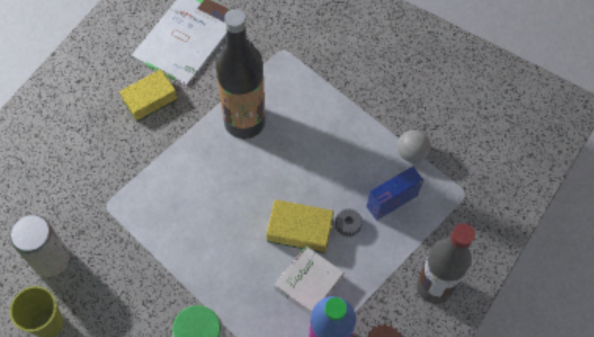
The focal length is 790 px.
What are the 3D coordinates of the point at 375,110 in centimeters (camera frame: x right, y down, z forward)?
(14.0, -10.4, 144.0)

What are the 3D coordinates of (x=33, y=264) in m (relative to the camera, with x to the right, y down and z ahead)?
(-0.419, 0.152, 1.227)

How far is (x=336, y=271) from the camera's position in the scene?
1271mm

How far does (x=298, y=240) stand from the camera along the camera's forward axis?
1.29 m

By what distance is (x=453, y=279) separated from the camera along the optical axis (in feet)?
3.84

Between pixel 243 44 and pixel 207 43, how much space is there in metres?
0.31

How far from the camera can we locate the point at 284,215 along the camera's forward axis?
1307 mm

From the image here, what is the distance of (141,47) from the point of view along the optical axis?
148.6 cm

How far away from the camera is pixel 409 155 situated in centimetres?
135.5

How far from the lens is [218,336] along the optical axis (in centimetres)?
112.0

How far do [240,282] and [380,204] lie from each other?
261 mm

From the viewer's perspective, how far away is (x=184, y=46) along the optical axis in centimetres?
148.8

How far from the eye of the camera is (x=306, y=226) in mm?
1298

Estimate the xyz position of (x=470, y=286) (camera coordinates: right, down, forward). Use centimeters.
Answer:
(28.1, 19.1, 129.5)
